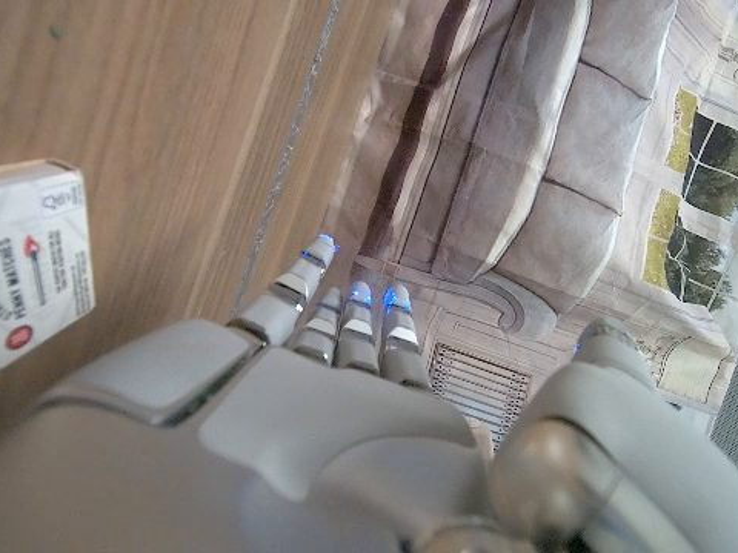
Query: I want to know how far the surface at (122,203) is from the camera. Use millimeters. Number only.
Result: 154
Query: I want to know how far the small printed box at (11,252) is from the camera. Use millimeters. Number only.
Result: 105
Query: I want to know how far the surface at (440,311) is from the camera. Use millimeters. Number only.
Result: 587
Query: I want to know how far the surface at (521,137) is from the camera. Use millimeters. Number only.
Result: 514
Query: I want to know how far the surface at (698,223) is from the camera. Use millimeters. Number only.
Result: 598
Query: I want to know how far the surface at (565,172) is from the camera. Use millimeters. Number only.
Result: 510
